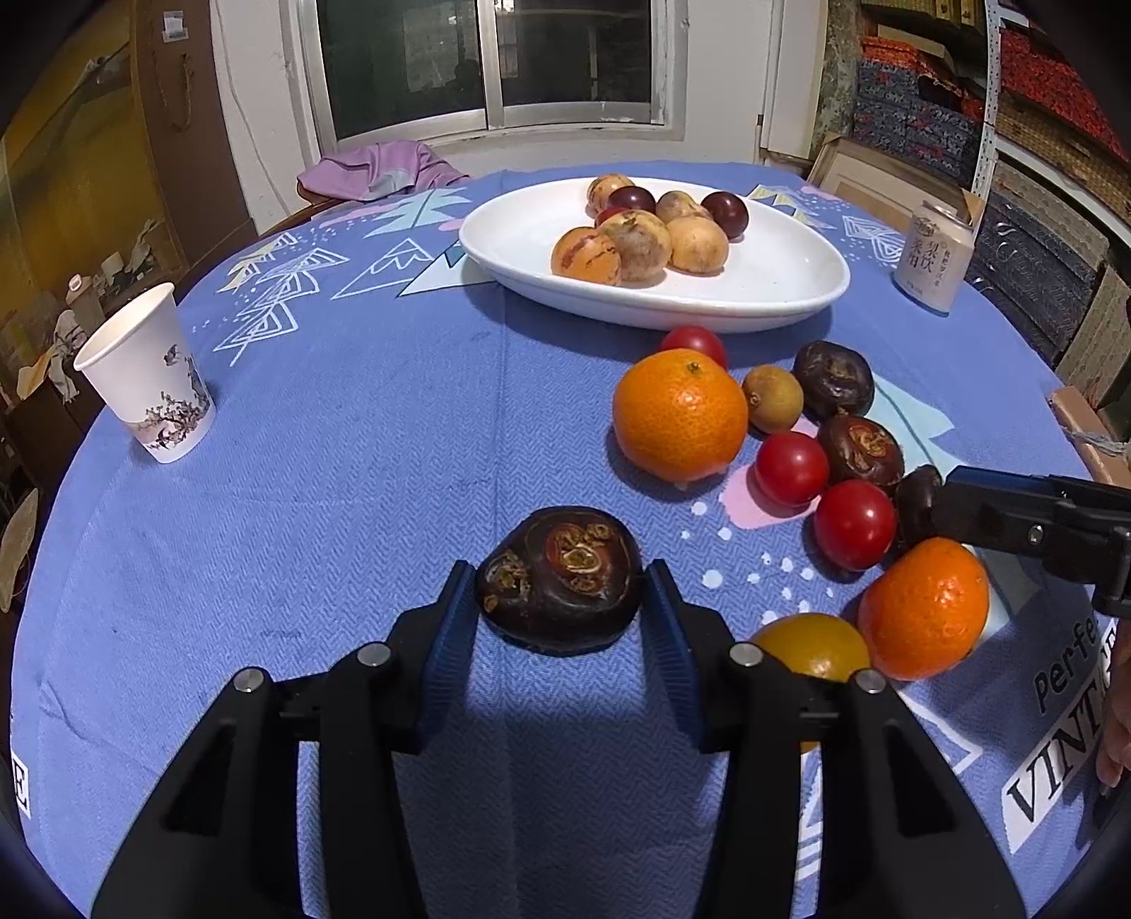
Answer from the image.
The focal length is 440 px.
Between the tomato at (854, 522) and the dark wrinkled fruit at (559, 585), the bigger one in real life is the dark wrinkled fruit.
To place the white plate at (783, 272) at the dark wrinkled fruit at (559, 585), the robot would have to move it horizontally to the left in the image.
Horizontal move in the image needed to bring the tomato at (854, 522) to the dark wrinkled fruit at (559, 585): left.
Pushing the white plate at (783, 272) to the tomato at (854, 522) moves it, in depth from the camera, closer
